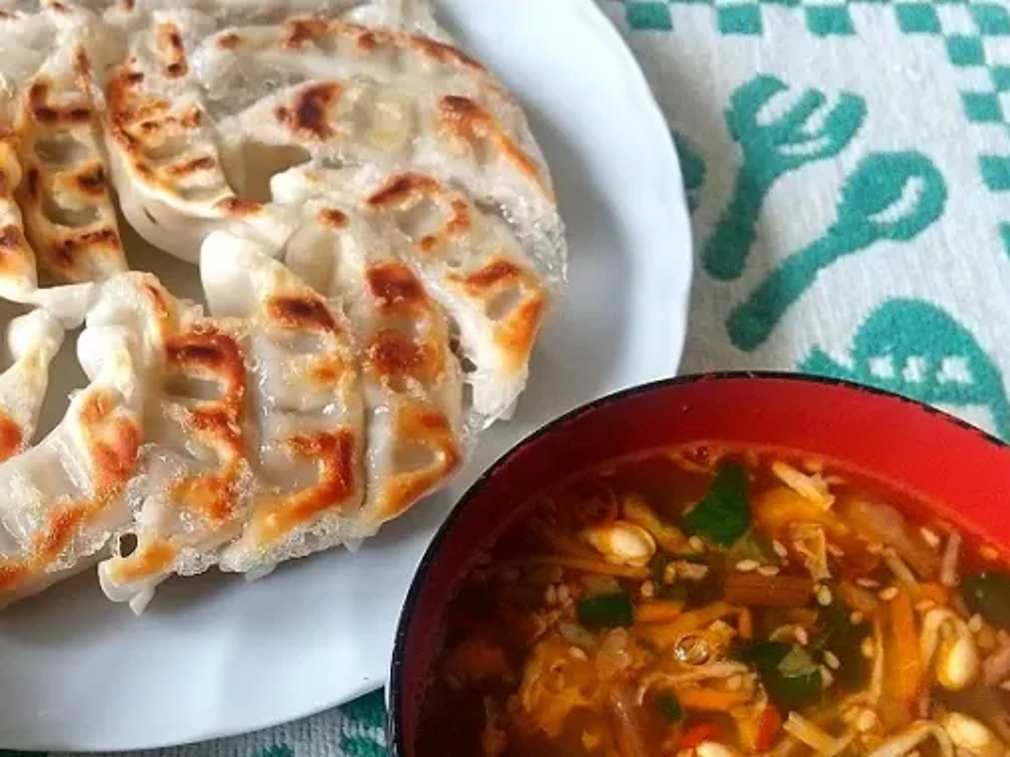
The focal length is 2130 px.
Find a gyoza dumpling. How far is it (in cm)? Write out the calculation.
Position in the image: (379, 110)
Edge pixels: (200, 50), (550, 182)
Apparent span = √((550 - 200)² + (182 - 50)²) = 374 px
Actual span ≈ 7.3 cm
Depth = focal length · actual span / apparent span = 2130 · 7.3 / 374 = 41.6 cm
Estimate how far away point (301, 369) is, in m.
0.382
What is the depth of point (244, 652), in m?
0.375
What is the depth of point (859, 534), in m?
0.367
